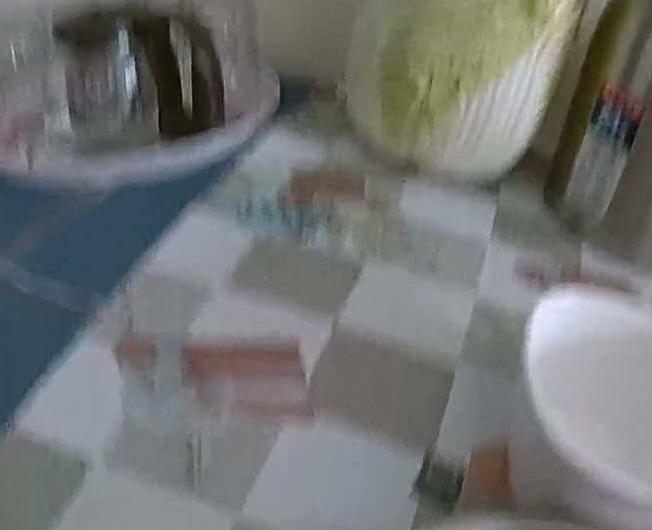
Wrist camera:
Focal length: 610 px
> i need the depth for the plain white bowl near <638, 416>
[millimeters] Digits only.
283
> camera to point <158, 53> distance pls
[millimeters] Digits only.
410
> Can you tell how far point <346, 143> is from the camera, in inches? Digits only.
19.4
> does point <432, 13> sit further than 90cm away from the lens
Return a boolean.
false
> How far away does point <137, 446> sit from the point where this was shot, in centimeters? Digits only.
24.6
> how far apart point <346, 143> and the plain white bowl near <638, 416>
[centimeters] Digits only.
30.7
